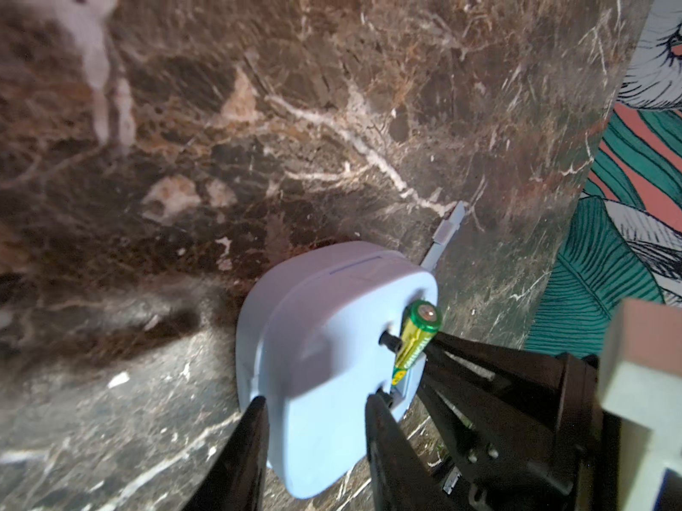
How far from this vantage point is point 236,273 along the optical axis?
10.7cm

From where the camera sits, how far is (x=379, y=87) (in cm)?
12.9

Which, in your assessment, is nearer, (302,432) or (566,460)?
(302,432)

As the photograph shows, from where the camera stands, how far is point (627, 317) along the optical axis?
0.116 metres

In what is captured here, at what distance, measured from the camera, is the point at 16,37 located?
0.053m

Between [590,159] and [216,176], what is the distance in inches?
22.89

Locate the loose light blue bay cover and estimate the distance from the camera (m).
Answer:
(448, 229), 0.211 m

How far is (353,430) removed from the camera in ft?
0.412

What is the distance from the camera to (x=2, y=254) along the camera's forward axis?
0.061 metres

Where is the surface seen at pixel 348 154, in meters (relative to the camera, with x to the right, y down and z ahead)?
(0.003, -0.043, 0.129)

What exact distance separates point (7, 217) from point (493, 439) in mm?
202

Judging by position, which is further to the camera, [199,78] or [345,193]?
[345,193]

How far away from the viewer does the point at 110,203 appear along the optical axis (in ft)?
0.239

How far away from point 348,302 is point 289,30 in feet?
0.288

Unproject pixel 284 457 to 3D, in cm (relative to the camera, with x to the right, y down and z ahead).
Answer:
(-2.0, 6.6, 10.0)

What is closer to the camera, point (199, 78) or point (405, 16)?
point (199, 78)

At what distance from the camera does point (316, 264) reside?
11.5 centimetres

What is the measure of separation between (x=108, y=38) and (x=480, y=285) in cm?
32.1
